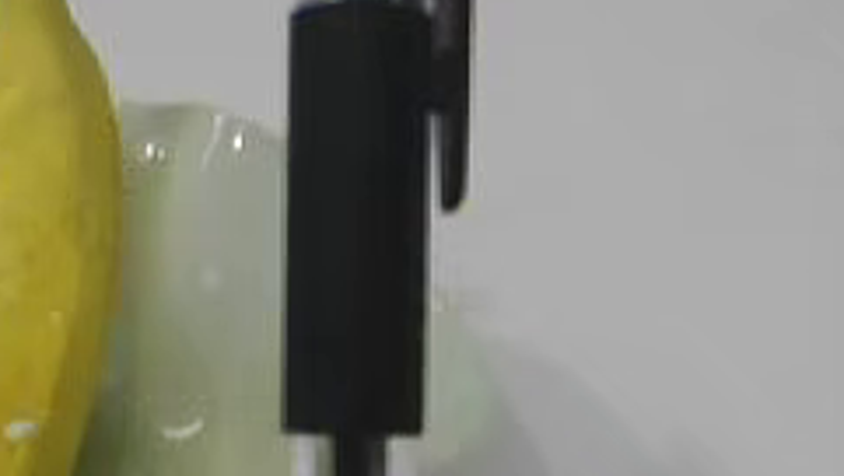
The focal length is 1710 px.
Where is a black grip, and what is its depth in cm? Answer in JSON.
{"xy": [358, 162], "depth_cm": 10.1}
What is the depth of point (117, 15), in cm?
57.1
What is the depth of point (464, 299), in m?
0.426
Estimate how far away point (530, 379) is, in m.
0.396
